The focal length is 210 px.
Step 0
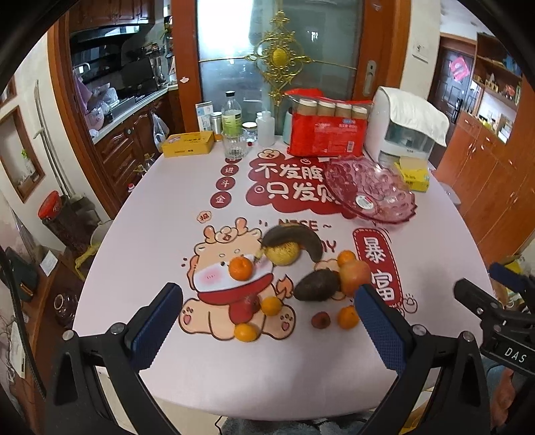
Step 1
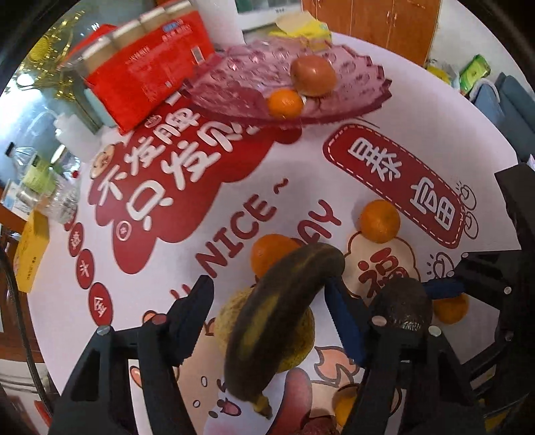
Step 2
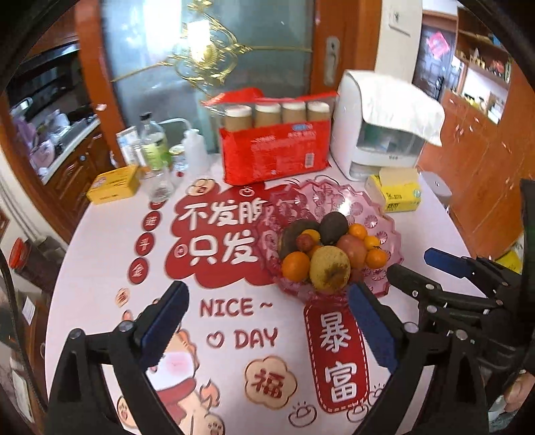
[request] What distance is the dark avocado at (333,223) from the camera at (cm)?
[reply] 36.2
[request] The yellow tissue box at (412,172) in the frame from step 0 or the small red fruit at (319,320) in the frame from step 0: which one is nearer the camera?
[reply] small red fruit
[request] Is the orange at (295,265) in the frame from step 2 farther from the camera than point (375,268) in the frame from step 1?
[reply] yes
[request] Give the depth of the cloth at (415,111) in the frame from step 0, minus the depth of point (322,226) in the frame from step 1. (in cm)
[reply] 26.5
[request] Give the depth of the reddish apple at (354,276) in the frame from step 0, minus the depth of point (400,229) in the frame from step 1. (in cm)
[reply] 13.9
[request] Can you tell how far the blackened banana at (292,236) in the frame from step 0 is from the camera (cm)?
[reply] 34.5
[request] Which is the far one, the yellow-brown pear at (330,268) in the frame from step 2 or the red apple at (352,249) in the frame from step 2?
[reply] red apple
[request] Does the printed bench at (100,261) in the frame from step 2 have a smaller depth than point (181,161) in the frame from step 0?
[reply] yes
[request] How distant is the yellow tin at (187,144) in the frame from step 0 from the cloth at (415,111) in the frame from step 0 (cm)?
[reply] 77.5
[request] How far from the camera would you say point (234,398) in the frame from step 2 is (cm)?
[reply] 22.6
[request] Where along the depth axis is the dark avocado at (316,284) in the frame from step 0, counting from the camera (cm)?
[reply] 31.8
